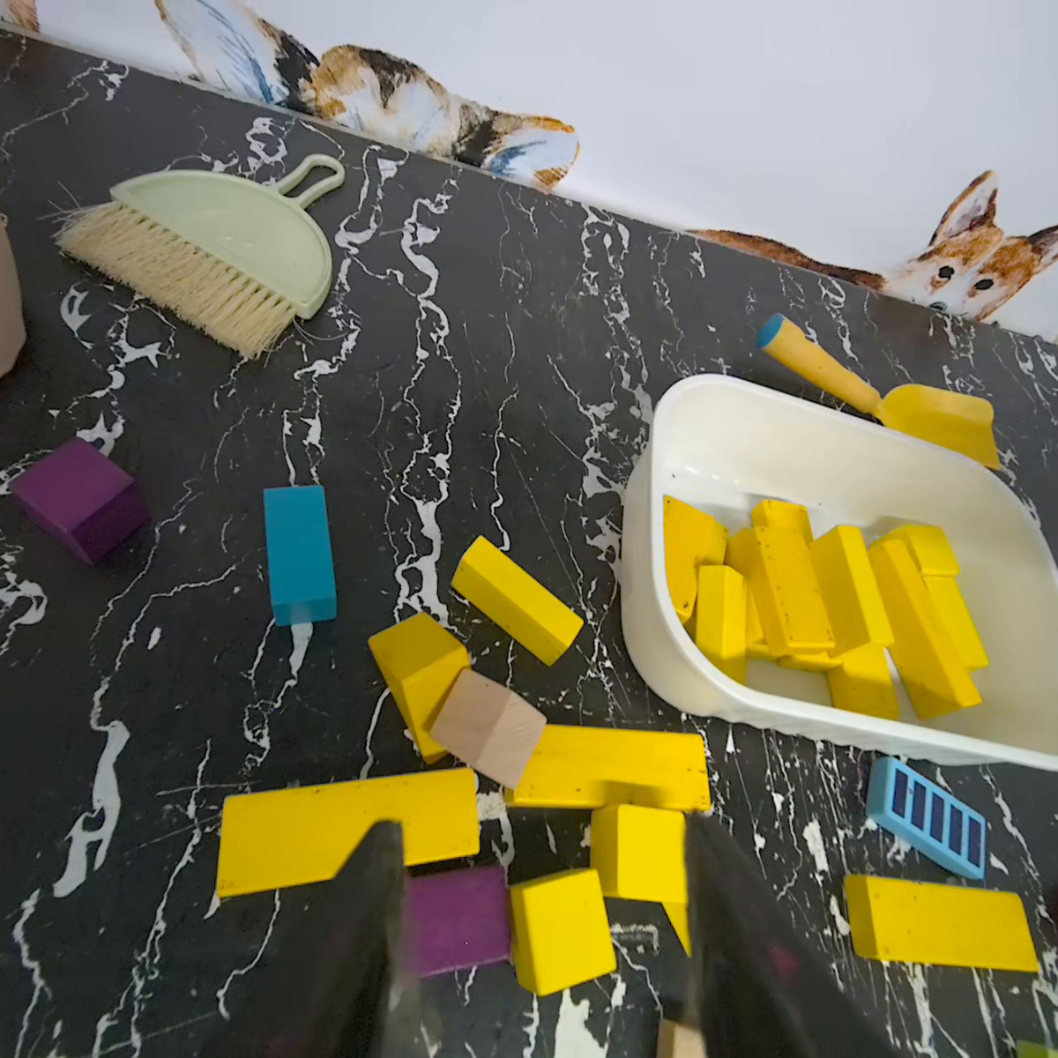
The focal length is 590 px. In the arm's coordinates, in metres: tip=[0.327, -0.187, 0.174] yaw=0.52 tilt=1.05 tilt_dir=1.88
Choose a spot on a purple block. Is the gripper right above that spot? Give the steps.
Purple block: at (458, 920)
Going straight down, the gripper lands at: (408, 878)
Error right in the image ~ 0.017 m
Error up in the image ~ -0.013 m
Image right, in the arm's axes = (cos(yaw), sin(yaw)) = (cos(0.52), sin(0.52)) = (0.868, 0.497)
Image up, in the arm's axes = (-sin(yaw), cos(yaw)) = (-0.497, 0.868)
Move = error right * image right + error up * image up = 0.017 * (0.868, 0.497) + (-0.013) * (-0.497, 0.868) = (0.021, -0.003) m
New position = tip + move = (0.327, -0.187) + (0.021, -0.003) = (0.348, -0.190) m
Distance to move = sqrt(0.021**2 + (-0.003)**2) = 0.021 m
Lined up (within 0.02 m)? 0.021 >= 0.02, so no
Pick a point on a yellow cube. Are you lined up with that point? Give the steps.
Yellow cube: at (557, 931)
Going straight down, the gripper lands at: (408, 878)
Error right in the image ~ 0.048 m
Error up in the image ~ -0.016 m
Image right, in the arm's axes = (cos(yaw), sin(yaw)) = (cos(0.52), sin(0.52)) = (0.868, 0.497)
Image up, in the arm's axes = (-sin(yaw), cos(yaw)) = (-0.497, 0.868)
Move = error right * image right + error up * image up = 0.048 * (0.868, 0.497) + (-0.016) * (-0.497, 0.868) = (0.050, 0.010) m
New position = tip + move = (0.327, -0.187) + (0.050, 0.010) = (0.377, -0.177) m
Distance to move = sqrt(0.050**2 + 0.010**2) = 0.051 m
Lined up (within 0.02 m)? 0.051 >= 0.02, so no
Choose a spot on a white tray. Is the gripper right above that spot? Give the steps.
White tray: at (729, 441)
Going straight down, the gripper lands at: (408, 878)
Error right in the image ~ 0.151 m
Error up in the image ~ 0.201 m
Image right, in the arm's axes = (cos(yaw), sin(yaw)) = (cos(0.52), sin(0.52)) = (0.868, 0.497)
Image up, in the arm's axes = (-sin(yaw), cos(yaw)) = (-0.497, 0.868)
Move = error right * image right + error up * image up = 0.151 * (0.868, 0.497) + 0.201 * (-0.497, 0.868) = (0.031, 0.250) m
New position = tip + move = (0.327, -0.187) + (0.031, 0.250) = (0.358, 0.063) m
Distance to move = sqrt(0.031**2 + 0.250**2) = 0.252 m
Lined up (within 0.02 m)? 0.252 >= 0.02, so no
